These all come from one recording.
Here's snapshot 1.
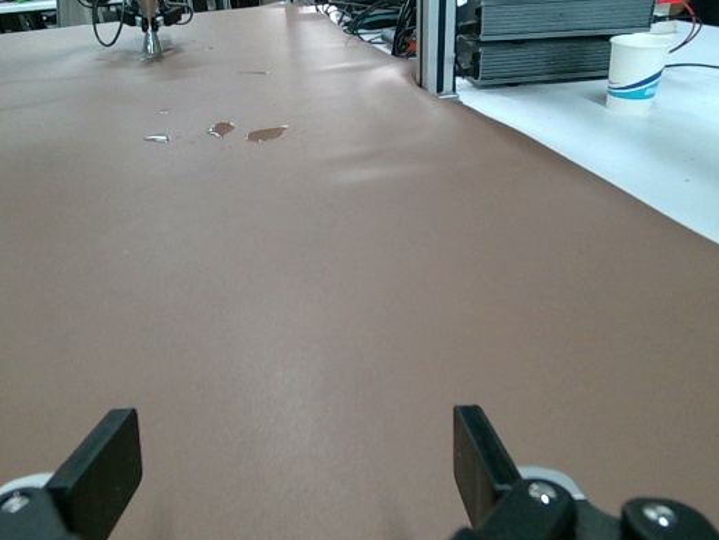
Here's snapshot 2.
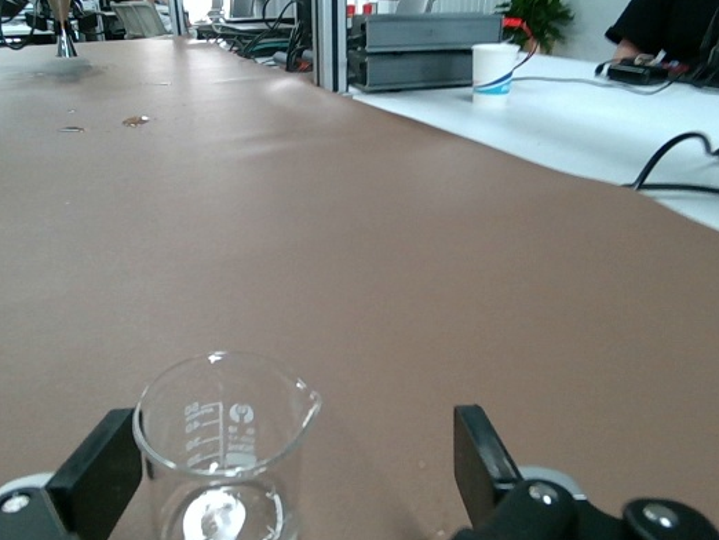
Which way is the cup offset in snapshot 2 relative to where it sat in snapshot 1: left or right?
Left.
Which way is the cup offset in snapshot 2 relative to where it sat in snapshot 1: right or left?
Left.
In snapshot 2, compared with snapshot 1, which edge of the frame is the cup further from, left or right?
Right.
